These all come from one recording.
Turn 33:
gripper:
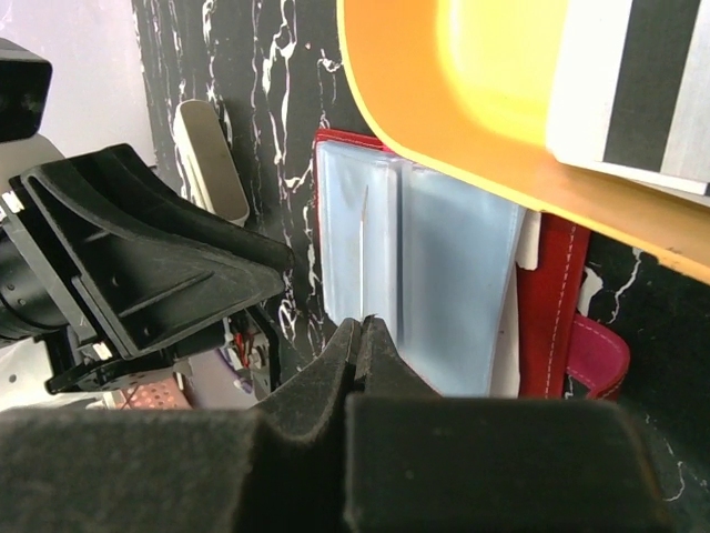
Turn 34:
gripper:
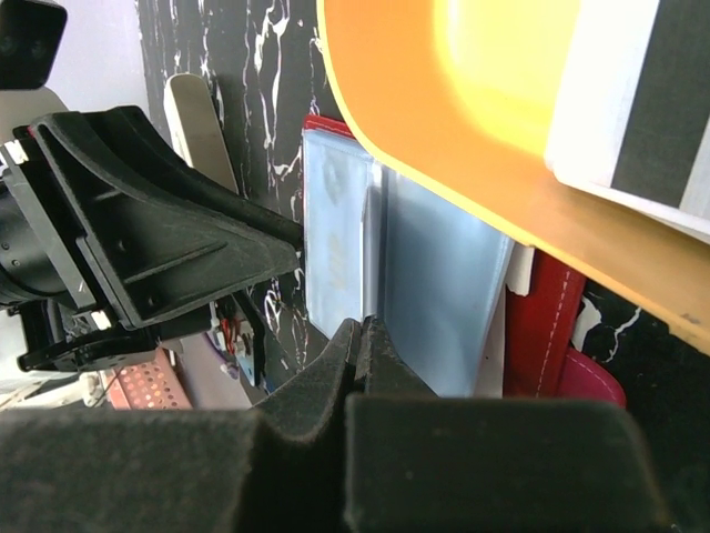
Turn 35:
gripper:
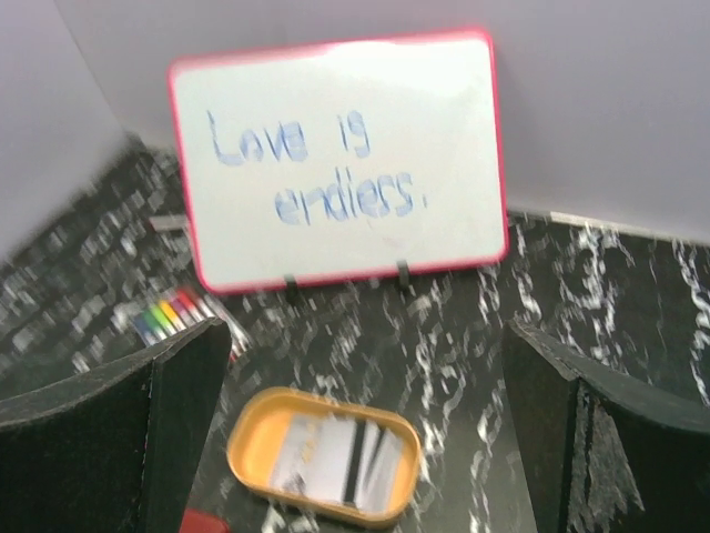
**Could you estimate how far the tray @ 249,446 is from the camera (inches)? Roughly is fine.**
roughly 20 inches

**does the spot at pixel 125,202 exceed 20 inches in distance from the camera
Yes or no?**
yes

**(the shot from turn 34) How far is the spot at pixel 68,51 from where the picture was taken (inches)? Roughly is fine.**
roughly 22 inches

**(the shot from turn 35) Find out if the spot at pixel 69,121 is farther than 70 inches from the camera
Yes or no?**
no

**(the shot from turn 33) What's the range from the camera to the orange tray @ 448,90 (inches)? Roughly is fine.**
roughly 6 inches

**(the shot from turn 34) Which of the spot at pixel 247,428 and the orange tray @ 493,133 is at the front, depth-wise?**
the spot at pixel 247,428

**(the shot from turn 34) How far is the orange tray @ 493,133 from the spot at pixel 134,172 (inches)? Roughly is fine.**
roughly 7 inches

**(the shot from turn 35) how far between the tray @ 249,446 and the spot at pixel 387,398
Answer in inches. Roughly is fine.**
roughly 6 inches

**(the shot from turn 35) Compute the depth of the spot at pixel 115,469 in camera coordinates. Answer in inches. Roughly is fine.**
roughly 3 inches

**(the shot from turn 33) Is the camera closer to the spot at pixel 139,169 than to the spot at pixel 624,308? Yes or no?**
no

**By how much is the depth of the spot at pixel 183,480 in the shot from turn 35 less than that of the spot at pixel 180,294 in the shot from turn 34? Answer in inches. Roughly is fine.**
5 inches

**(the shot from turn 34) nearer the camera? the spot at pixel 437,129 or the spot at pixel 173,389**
the spot at pixel 437,129

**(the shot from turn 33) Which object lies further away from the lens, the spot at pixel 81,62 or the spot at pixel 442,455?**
the spot at pixel 81,62

